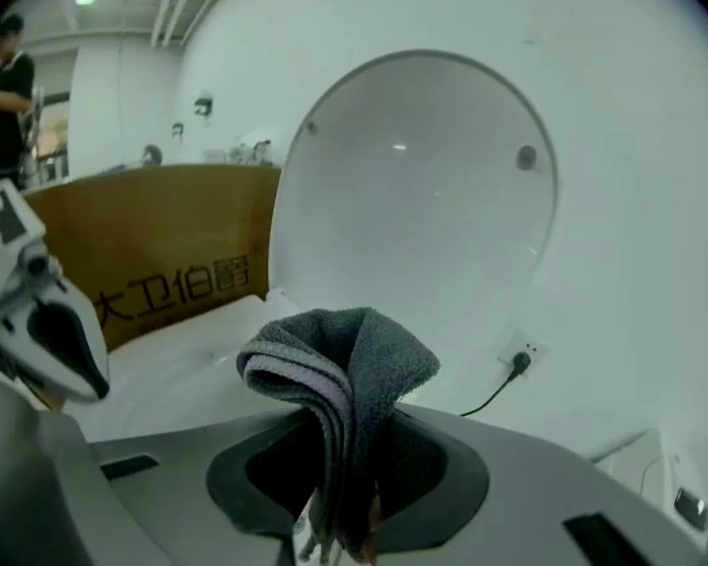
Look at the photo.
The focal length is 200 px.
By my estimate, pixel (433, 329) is 0.20m from the camera.
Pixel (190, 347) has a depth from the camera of 0.25m.
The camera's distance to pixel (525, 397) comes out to 0.33m.
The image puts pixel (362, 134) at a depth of 0.23m.
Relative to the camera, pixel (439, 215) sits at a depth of 0.19m.
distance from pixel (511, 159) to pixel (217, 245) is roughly 0.47m
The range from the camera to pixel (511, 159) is 0.14m.
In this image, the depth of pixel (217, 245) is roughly 0.37m.
